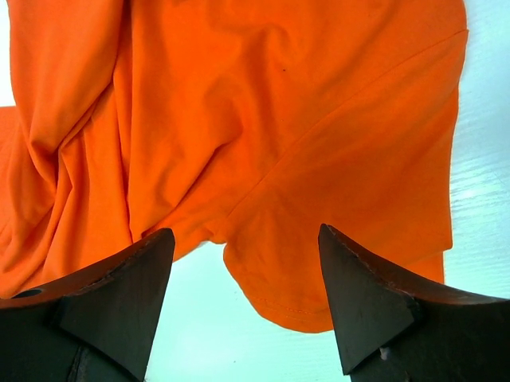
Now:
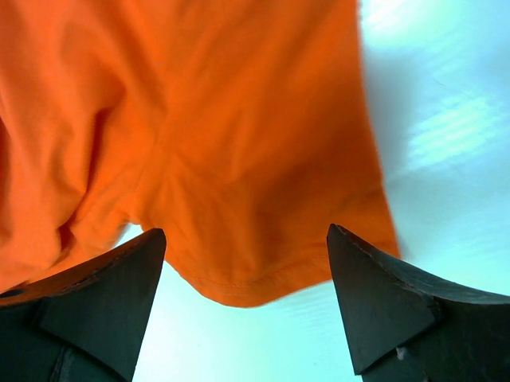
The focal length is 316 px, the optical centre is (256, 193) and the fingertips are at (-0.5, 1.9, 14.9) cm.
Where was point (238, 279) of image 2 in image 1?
[306, 307]
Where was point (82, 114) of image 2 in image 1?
[206, 146]
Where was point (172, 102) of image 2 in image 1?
[286, 152]
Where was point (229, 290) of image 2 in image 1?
[296, 315]
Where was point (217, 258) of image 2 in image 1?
[291, 285]
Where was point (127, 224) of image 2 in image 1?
[204, 241]
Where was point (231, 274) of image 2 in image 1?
[301, 301]
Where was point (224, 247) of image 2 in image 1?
[300, 277]
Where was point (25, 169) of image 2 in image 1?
[136, 179]
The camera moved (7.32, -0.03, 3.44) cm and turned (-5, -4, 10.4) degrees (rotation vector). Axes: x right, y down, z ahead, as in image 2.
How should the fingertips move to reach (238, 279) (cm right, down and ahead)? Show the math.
Same point in image 1: (306, 307)
Lens distortion: small
Corrected for the turn = (306, 307) rotated by (5, 4, -10.4) degrees = (344, 266)
Disparity in x = 344 - 238 = 106 px
Pixels from centre = 344 - 256 = 88 px
Depth = (focal length · move right - pixels from centre · move ahead) / disparity = (316 · 7.32 - 88 · 3.44) / 106 = (2313.12 - 302.72) / 106 = 2010.4 / 106 = 19.0 cm
Right of the camera = (x - centre x) · depth / focal length = (238 - 256) · 19.0 / 316 = -1.1 cm
Down from the camera = (y - centre y) · depth / focal length = (279 - 193) · 19.0 / 316 = 5.2 cm
Offset = (right, down, depth) - fingertips = (-1.1, 5.2, 19.0) - (-0.5, 1.9, 14.9) = (-0.6, 3.3, 4.1) cm
Would the fingertips close on that exact spot? no
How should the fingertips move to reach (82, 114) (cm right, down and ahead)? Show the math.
Same point in image 1: (206, 146)
Lens distortion: small
Corrected for the turn = (206, 146) rotated by (5, 4, -10.4) degrees = (218, 126)
Disparity in x = 218 - 82 = 136 px
Pixels from centre = 218 - 256 = -38 px
Depth = (focal length · move right - pixels from centre · move ahead) / disparity = (316 · 7.32 - (-38) · 3.44) / 136 = (2313.12 - (-130.72)) / 136 = 2443.84 / 136 = 18.0 cm
Right of the camera = (x - centre x) · depth / focal length = (82 - 256) · 18.0 / 316 = -9.9 cm
Down from the camera = (y - centre y) · depth / focal length = (114 - 193) · 18.0 / 316 = -4.5 cm
Offset = (right, down, depth) - fingertips = (-9.9, -4.5, 18.0) - (-0.5, 1.9, 14.9) = (-9.4, -6.4, 3.1) cm
Would the fingertips close on that exact spot? no
